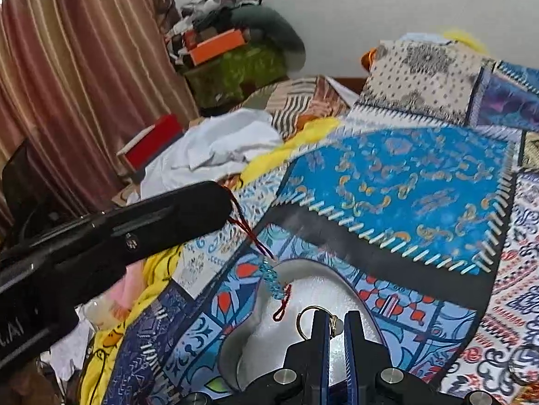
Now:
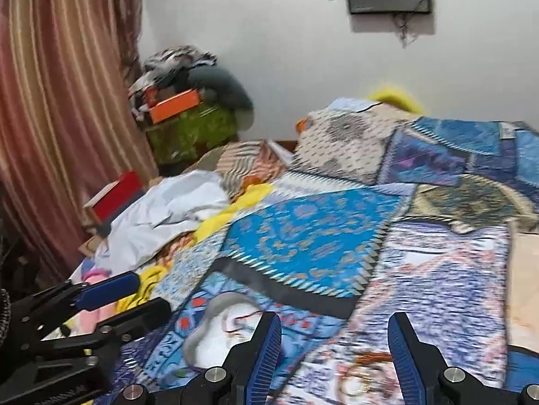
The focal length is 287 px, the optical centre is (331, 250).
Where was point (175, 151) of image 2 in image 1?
[218, 94]
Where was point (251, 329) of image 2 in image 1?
[336, 325]
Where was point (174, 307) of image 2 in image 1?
[210, 275]
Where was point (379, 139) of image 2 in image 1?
[466, 75]
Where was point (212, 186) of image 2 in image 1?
[262, 124]
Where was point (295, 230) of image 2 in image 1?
[388, 170]
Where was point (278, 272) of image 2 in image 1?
[368, 228]
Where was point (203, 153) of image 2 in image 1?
[251, 93]
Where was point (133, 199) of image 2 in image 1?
[171, 142]
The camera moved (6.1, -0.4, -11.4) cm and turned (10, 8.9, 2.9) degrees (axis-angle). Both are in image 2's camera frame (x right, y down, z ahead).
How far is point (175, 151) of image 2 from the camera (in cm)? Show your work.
Same point in image 1: (218, 94)
Lens distortion: too large to triangulate
Depth ≈ 147.1 cm
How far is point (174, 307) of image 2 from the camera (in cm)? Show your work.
Same point in image 1: (210, 275)
Lens distortion: too large to triangulate
Depth ≈ 36.1 cm
